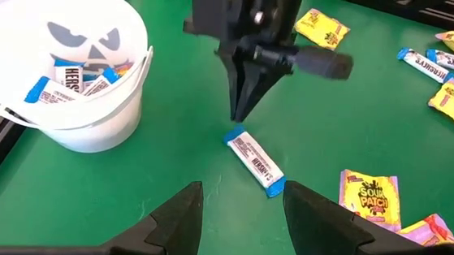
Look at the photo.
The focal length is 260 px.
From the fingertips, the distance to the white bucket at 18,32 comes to twenty-nine centimetres.
